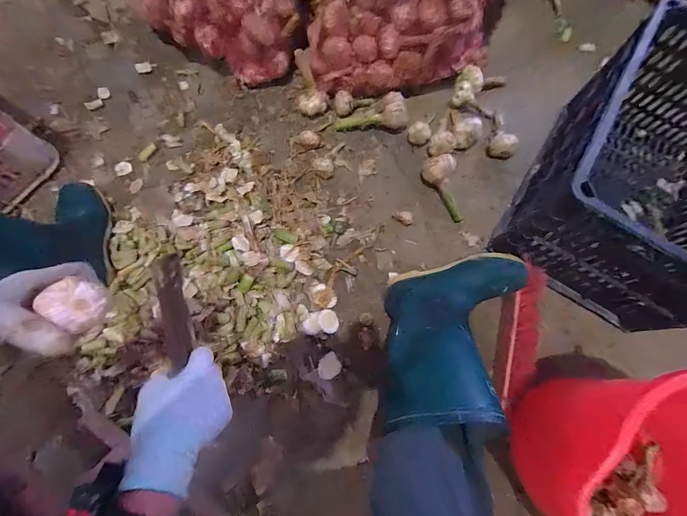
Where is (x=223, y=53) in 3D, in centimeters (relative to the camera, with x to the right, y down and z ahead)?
(-25.1, -42.5, 64.6)

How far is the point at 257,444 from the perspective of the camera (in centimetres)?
51.6

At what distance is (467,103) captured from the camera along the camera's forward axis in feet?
2.096

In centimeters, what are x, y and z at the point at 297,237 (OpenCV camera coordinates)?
(-8.7, -3.8, 58.7)

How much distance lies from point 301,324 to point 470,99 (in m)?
0.560

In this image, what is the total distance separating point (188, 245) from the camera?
0.548 metres

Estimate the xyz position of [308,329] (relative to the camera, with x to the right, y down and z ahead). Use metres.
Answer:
(-0.062, 0.128, 0.552)

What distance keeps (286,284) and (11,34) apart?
0.941m

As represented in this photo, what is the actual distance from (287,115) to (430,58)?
1.004 ft

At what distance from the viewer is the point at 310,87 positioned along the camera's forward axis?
650mm

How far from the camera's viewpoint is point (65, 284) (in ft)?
0.816

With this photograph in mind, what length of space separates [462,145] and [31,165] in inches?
32.76

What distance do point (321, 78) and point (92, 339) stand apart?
0.640 m

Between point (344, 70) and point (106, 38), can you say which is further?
point (106, 38)

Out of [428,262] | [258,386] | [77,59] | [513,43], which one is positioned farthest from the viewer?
[513,43]

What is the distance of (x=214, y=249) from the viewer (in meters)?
0.545

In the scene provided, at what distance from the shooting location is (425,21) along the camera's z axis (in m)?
0.544

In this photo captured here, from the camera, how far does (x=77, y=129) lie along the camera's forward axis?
0.644m

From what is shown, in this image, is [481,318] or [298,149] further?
[298,149]

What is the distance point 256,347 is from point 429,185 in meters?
0.439

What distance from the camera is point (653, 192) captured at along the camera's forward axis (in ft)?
1.993

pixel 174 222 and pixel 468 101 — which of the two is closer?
pixel 174 222

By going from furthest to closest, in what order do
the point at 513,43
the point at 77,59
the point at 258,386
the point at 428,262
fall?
the point at 513,43
the point at 77,59
the point at 428,262
the point at 258,386
